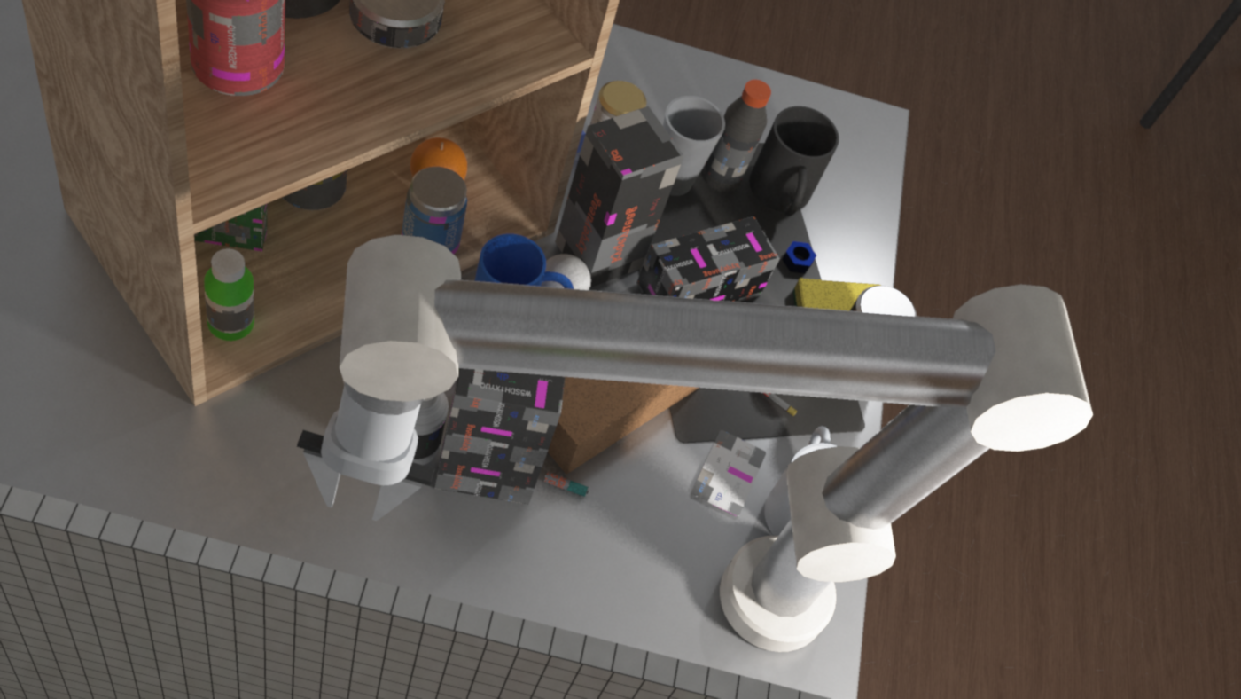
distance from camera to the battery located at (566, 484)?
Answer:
4.5 ft
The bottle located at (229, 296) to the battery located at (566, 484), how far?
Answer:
1.2 ft
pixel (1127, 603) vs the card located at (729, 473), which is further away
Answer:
Pixel (1127, 603)
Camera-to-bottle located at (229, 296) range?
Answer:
4.3 ft
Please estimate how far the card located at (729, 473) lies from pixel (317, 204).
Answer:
1.7 ft
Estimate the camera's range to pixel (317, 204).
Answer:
4.9 ft
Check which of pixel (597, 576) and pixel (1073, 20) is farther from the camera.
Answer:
Pixel (1073, 20)
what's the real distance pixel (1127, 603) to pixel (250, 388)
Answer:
5.3 ft
